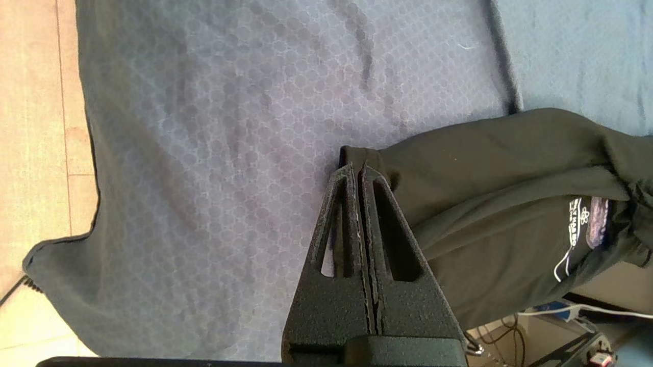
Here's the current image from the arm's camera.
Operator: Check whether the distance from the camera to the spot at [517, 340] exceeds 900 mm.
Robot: yes
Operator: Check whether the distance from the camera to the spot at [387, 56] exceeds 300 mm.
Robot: no
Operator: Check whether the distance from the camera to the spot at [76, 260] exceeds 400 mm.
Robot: no
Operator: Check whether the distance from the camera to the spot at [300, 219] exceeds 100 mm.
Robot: yes
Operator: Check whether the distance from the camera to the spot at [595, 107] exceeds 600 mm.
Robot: no
